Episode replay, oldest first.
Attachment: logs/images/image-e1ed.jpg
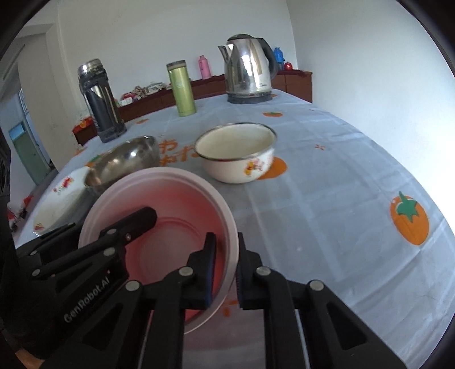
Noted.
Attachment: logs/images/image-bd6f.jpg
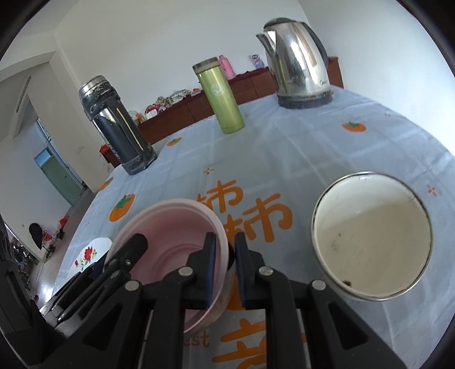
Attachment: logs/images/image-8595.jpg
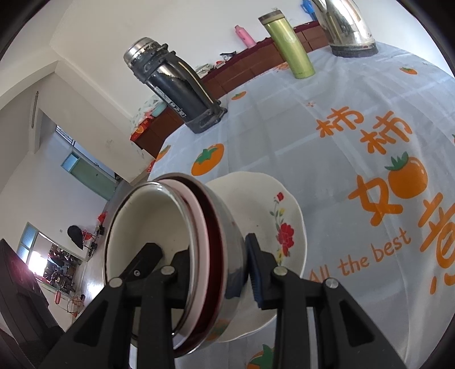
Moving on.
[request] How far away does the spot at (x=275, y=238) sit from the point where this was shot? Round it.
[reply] around 15 cm
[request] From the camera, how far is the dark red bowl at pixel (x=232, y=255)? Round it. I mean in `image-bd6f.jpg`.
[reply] around 11 cm
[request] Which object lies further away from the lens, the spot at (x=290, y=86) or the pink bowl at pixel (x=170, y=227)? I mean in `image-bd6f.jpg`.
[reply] the spot at (x=290, y=86)
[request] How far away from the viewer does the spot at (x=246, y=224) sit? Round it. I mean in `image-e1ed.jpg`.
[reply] around 17 cm
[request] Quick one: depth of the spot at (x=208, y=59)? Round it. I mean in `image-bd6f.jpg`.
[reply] around 29 cm
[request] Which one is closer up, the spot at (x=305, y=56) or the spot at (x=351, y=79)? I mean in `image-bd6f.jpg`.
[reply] the spot at (x=305, y=56)
